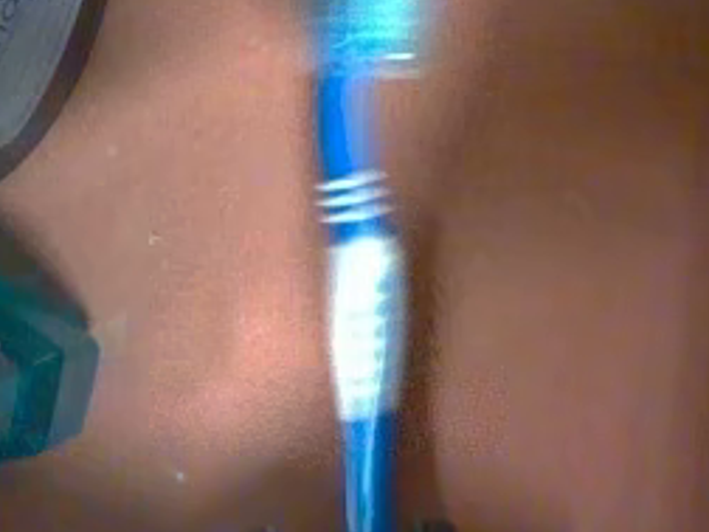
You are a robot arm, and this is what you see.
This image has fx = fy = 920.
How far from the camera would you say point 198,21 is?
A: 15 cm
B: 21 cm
B
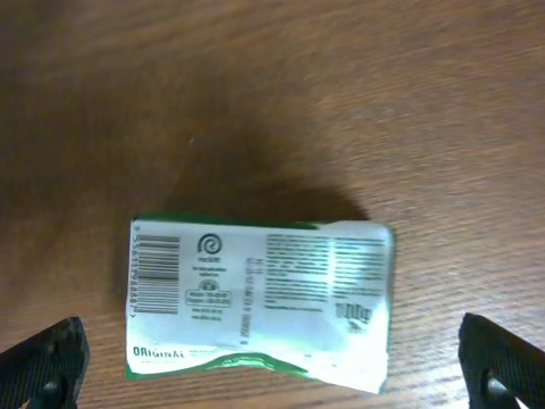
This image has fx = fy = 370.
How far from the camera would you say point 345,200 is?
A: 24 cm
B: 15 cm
B
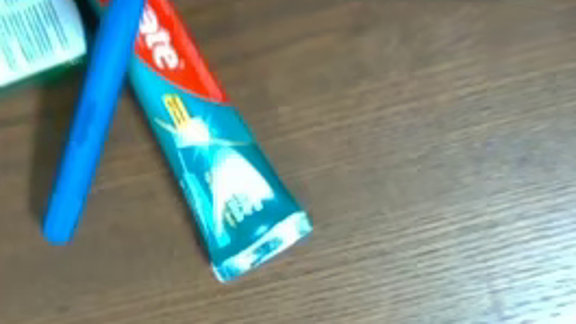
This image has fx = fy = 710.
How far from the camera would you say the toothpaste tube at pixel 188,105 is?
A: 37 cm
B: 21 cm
B
